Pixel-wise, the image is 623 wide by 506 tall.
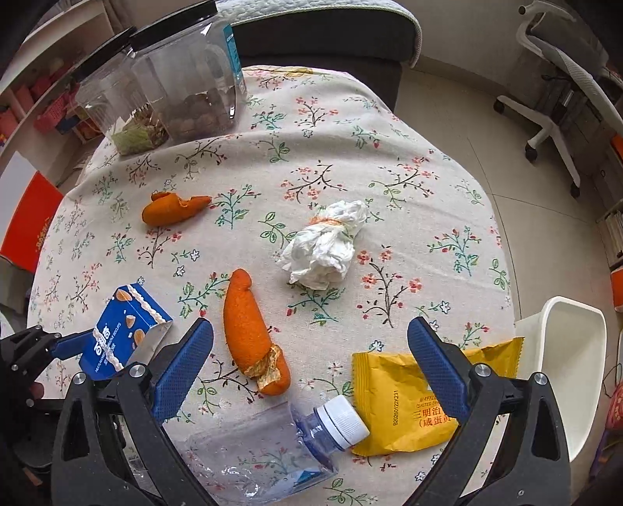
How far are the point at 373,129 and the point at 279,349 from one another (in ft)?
0.735

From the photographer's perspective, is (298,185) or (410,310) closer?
(410,310)

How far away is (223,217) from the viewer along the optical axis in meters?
0.190

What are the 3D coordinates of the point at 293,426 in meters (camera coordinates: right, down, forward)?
(-0.012, 0.115, 0.130)

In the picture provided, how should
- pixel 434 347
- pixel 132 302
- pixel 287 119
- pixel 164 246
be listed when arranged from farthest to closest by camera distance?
1. pixel 287 119
2. pixel 164 246
3. pixel 132 302
4. pixel 434 347

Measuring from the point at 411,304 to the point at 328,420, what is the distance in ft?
0.319

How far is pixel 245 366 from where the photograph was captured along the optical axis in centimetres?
13.1

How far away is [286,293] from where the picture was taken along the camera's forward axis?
6.48 inches

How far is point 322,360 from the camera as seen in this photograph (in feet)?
0.479

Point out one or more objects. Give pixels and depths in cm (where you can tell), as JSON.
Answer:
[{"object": "crumpled white tissue", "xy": [322, 249], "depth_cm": 14.1}, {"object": "bed", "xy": [319, 23]}, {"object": "crushed clear water bottle", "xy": [272, 451]}, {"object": "white bin", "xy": [572, 350]}, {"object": "office chair", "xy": [564, 90]}, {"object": "yellow snack wrapper", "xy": [405, 393], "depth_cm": 12.7}]

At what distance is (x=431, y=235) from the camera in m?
0.178

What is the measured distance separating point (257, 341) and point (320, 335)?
0.041 m

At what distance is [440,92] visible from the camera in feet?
2.342

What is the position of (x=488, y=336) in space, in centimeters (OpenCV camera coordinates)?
(13.9, 6.4, 14.4)

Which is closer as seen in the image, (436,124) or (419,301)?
(419,301)

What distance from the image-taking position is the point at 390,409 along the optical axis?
0.121m

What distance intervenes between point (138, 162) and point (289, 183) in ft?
0.602

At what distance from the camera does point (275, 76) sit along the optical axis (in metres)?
0.265
